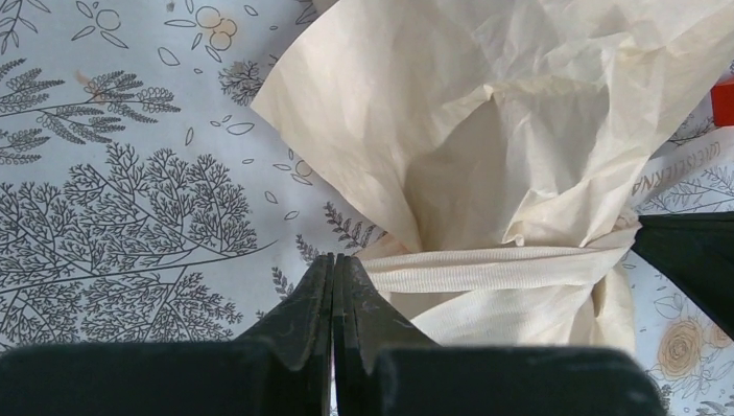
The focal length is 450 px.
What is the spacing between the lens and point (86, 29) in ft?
0.532

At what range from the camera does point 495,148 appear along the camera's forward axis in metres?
0.145

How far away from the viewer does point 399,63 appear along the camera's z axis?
15.5 centimetres

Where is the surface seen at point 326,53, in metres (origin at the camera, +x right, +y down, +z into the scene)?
(-0.015, -0.055, 0.159)

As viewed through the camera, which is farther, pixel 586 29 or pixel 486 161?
pixel 486 161

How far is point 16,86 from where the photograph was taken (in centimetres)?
15.7

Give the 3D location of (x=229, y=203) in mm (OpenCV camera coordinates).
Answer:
(-59, -2, 188)

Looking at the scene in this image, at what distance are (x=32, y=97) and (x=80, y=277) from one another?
0.230 feet

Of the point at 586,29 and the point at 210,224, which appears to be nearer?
the point at 586,29

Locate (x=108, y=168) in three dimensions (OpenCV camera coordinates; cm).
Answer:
(-10.2, -1.5, 17.1)

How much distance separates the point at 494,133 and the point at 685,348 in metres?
0.258

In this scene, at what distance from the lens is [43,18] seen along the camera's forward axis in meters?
0.157

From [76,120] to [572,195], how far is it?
0.180 metres

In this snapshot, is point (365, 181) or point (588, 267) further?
point (365, 181)

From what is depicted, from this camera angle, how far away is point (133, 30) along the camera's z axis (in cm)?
16.8

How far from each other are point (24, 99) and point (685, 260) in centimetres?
29.2

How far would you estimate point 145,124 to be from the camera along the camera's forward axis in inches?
6.82

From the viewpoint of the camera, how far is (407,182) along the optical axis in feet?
0.578

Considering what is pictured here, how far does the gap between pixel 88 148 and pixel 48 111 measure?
0.019 meters

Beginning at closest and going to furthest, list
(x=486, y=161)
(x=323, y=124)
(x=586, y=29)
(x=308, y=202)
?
(x=586, y=29) < (x=486, y=161) < (x=323, y=124) < (x=308, y=202)

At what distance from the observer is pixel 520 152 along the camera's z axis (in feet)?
0.460

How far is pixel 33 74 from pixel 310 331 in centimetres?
15.4

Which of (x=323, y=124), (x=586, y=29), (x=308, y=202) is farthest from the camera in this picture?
(x=308, y=202)
